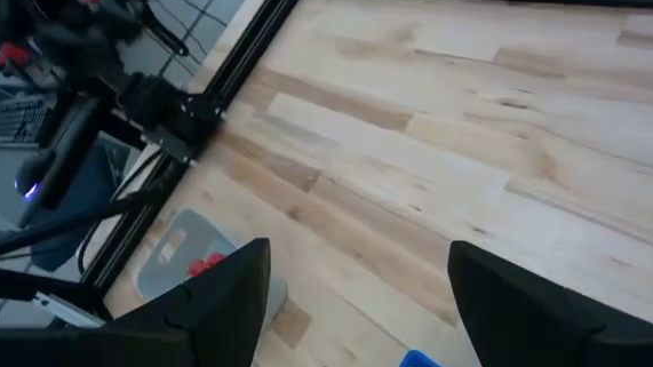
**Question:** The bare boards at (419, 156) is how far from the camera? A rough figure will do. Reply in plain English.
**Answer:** Around 0.48 metres.

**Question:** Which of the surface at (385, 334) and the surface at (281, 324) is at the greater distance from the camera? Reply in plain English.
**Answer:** The surface at (281, 324) is farther.

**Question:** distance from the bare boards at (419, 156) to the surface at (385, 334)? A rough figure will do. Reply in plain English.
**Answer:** Just about 0.22 metres.

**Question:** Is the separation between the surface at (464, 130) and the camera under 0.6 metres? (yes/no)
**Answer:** yes

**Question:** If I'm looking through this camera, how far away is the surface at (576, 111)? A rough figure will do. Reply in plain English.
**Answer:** 0.40 metres.

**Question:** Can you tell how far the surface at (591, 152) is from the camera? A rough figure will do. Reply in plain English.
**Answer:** Around 0.38 metres.

